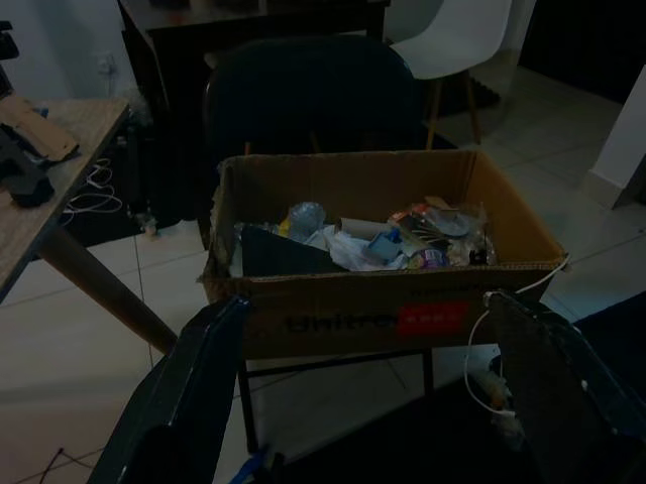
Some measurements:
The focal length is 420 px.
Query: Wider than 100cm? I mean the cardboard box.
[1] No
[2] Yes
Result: 1
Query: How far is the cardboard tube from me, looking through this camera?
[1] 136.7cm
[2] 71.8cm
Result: 2
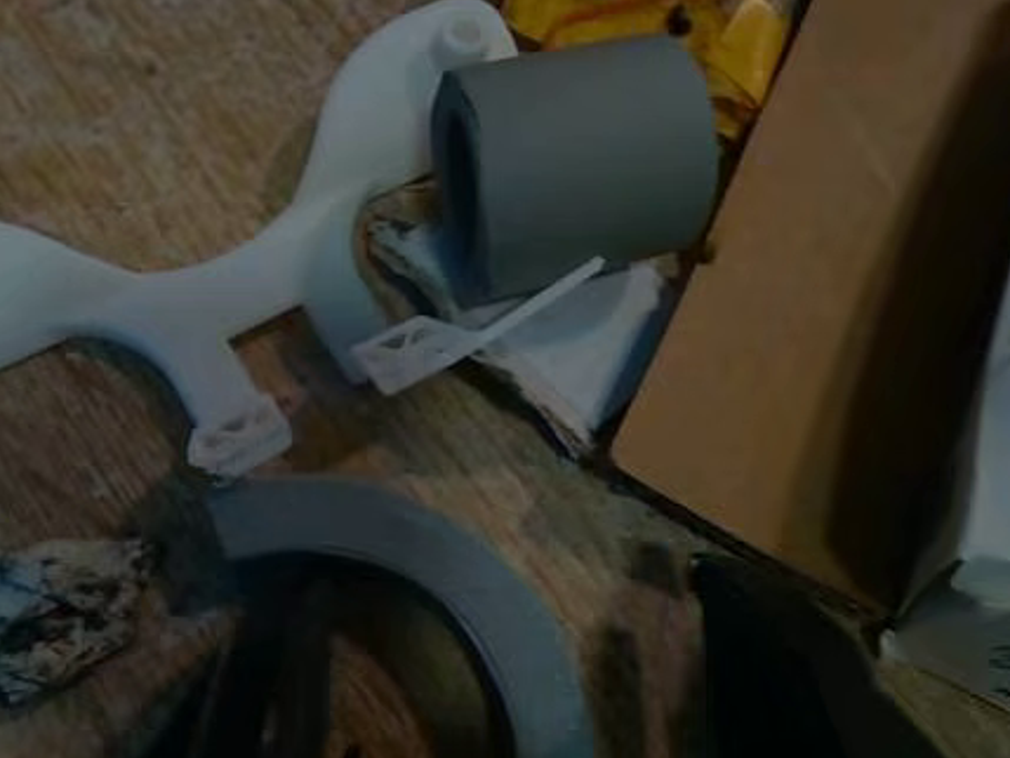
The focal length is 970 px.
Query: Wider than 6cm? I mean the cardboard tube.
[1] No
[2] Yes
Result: 1
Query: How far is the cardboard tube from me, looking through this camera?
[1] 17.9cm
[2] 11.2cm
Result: 2
